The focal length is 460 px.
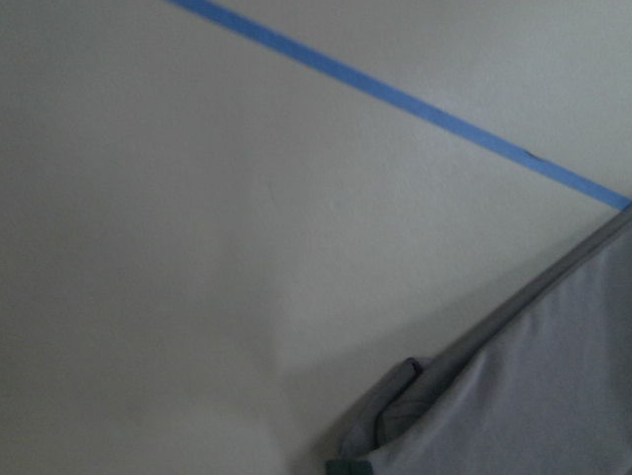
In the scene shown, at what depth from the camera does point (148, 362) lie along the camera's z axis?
8.88 inches

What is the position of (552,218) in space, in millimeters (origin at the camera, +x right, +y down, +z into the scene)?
(152, -12, 298)

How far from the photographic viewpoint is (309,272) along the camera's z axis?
25.3 cm

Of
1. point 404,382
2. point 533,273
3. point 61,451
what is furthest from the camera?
point 533,273

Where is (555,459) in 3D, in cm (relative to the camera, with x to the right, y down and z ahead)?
(13.6, 12.6, 26.0)

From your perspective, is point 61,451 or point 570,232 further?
point 570,232

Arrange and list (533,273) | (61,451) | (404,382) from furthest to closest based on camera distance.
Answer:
(533,273) > (404,382) > (61,451)

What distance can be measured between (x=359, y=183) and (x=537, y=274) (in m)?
0.12

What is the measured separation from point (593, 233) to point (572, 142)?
0.204 feet

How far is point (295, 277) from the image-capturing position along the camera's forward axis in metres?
0.25

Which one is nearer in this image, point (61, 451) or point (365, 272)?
point (61, 451)

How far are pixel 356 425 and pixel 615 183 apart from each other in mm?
239

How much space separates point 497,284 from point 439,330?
4.8cm

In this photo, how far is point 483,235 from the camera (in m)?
0.28

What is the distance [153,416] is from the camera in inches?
8.64

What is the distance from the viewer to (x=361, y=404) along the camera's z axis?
239 millimetres

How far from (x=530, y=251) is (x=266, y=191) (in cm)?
16.7

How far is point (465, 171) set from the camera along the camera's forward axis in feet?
0.94

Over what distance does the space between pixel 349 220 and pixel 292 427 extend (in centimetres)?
11.4

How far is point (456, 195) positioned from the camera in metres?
0.28

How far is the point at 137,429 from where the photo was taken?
0.22m

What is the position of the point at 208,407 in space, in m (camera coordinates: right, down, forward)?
(-0.053, 0.083, 0.226)

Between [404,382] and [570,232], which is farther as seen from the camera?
[570,232]
